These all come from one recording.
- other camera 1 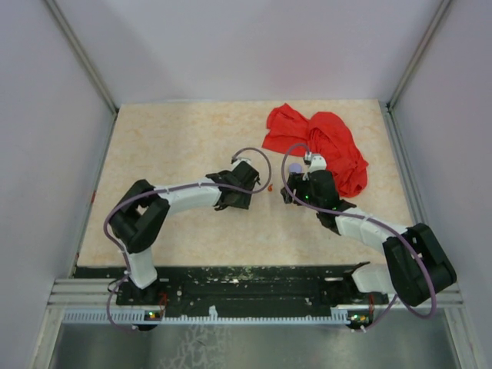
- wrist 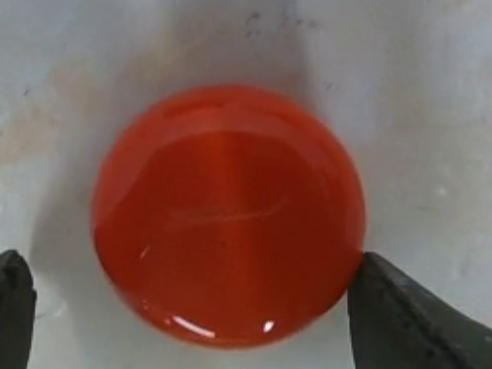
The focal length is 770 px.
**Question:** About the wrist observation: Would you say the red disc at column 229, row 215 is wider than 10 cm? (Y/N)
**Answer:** N

